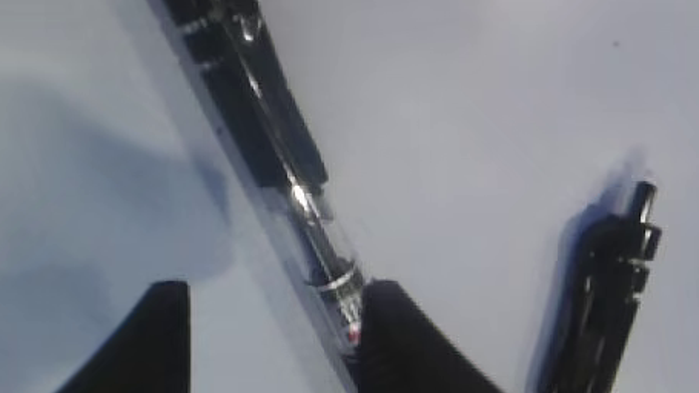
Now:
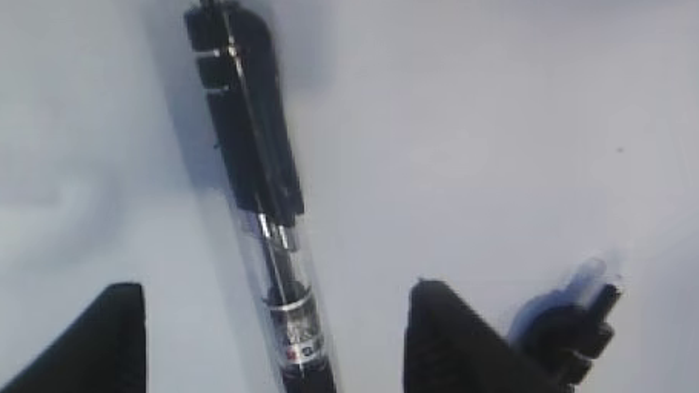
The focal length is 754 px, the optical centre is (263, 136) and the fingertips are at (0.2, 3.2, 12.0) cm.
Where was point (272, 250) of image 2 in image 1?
[307, 226]
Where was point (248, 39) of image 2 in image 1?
[231, 2]
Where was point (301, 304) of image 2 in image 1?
[349, 278]
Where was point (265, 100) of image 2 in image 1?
[262, 64]
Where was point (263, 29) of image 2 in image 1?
out of view
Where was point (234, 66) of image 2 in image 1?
[224, 33]
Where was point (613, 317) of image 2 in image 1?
[651, 217]
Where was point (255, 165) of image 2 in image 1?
[266, 139]
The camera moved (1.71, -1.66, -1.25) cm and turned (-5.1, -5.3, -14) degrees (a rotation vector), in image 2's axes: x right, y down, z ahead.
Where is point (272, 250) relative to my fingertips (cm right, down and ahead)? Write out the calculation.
In image 1: (307, 226)
Lens distortion: small
Without the rotation = (307, 226) rotated by (5.1, 5.3, 14) degrees = (361, 176)
Shift in x = 361 - 272 = 89 px
Pixels from centre = 361 - 263 = 98 px
Depth = (focal length * move right - pixels from centre * move ahead) / shift = (754 * 1.71 - 98 * (-1.25)) / 89 = (1289.34 - (-122.5)) / 89 = 1411.84 / 89 = 15.9 cm
Right of the camera = (x - centre x) * depth / focal length = (272 - 263) * 15.9 / 754 = 0.2 cm
Down from the camera = (y - centre y) * depth / focal length = (250 - 136) * 15.9 / 754 = 2.4 cm
Offset = (right, down, depth) - fingertips = (0.2, 2.4, 15.9) - (0.2, 3.2, 12.0) = (0.0, -0.8, 3.9) cm
Between the fingers? no
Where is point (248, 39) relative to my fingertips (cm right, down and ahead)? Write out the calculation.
In image 1: (231, 2)
Lens distortion: small
Without the rotation = (231, 2) rotated by (5.1, 5.3, 14) degrees = (343, -64)
Shift in y = -64 - 39 = -103 px
Pixels from centre = -64 - 136 = -200 px
Depth = (focal length * move down - pixels from centre * move ahead) / shift = (754 * (-1.66) - (-200) * (-1.25)) / (-103) = (-1251.64 - 250) / (-103) = -1501.64 / (-103) = 14.6 cm
Right of the camera = (x - centre x) * depth / focal length = (248 - 263) * 14.6 / 754 = -0.3 cm
Down from the camera = (y - centre y) * depth / focal length = (39 - 136) * 14.6 / 754 = -1.9 cm
Offset = (right, down, depth) - fingertips = (-0.3, -1.9, 14.6) - (0.2, 3.2, 12.0) = (-0.5, -5.1, 2.6) cm
Between the fingers? no
